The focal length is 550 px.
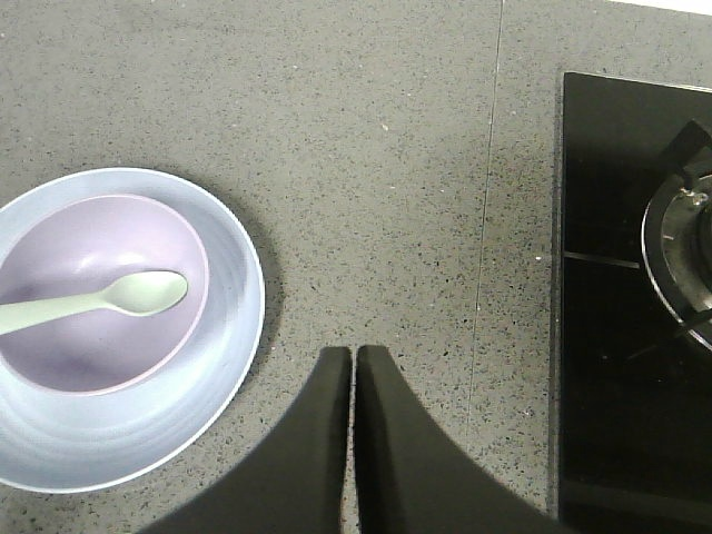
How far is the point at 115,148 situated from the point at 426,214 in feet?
0.857

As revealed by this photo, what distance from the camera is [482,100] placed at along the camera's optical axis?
0.496 metres

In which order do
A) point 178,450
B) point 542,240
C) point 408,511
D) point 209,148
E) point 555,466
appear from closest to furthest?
point 408,511, point 178,450, point 555,466, point 542,240, point 209,148

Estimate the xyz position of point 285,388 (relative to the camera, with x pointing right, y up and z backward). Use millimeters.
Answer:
(-50, -94, -374)

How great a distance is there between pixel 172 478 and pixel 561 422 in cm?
25.2

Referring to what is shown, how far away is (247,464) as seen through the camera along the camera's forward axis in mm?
73

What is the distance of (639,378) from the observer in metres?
0.381

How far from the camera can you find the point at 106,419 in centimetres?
35.4

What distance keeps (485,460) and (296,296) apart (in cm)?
16.9

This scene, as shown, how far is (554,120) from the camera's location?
486 mm

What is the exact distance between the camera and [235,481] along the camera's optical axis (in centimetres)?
6.9

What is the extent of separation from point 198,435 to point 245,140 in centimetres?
24.3

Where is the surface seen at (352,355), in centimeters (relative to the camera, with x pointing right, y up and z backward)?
(-0.2, -2.1, -11.0)

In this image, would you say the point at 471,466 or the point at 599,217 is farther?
the point at 599,217

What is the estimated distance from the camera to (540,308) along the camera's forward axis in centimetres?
40.8

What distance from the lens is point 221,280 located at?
0.397 meters

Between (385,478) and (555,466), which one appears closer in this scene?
(385,478)

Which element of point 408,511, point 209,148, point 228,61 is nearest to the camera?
point 408,511

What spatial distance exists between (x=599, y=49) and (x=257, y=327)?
1.354 ft

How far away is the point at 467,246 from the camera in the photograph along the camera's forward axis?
16.87 inches

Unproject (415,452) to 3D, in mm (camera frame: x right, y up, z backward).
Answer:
(8, -28, -77)

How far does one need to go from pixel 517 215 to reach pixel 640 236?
9.3 cm

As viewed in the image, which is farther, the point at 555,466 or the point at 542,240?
the point at 542,240
